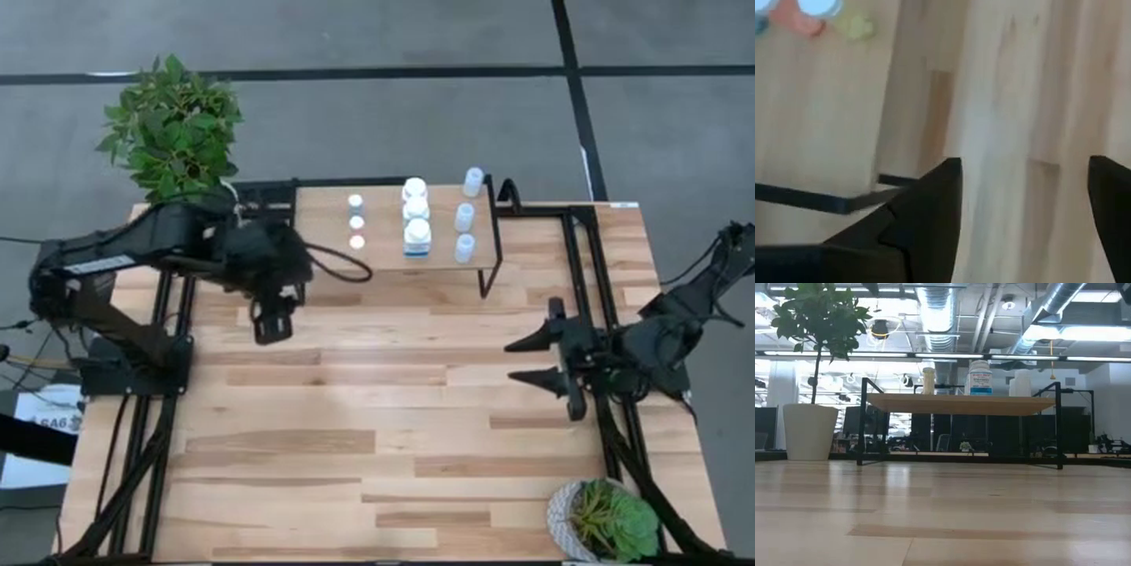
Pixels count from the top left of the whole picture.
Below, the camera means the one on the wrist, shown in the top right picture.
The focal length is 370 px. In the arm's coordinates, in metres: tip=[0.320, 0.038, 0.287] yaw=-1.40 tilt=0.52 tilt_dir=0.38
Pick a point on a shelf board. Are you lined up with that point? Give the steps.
Shelf board: at (782, 96)
Going straight down, the gripper lands at: (1034, 171)
Offset right in the image ≈ -0.193 m
Offset up in the image ≈ 0.058 m
Image right, in the arm's axes = (cos(yaw), sin(yaw)) = (cos(-1.40), sin(-1.40)) = (0.170, -0.985)
Image up, in the arm's axes = (-sin(yaw), cos(yaw)) = (0.985, 0.170)
Move = offset right × image right + offset up × image up = -0.193 × (0.170, -0.985) + 0.058 × (0.985, 0.170) = (0.024, 0.200) m
Target = tip + move = (0.320, 0.038) + (0.024, 0.200) = (0.344, 0.238) m
Length of the move = √(0.024² + 0.200²) = 0.201 m
Lined up (within 0.02 m)? 0.201 ≥ 0.02, so no
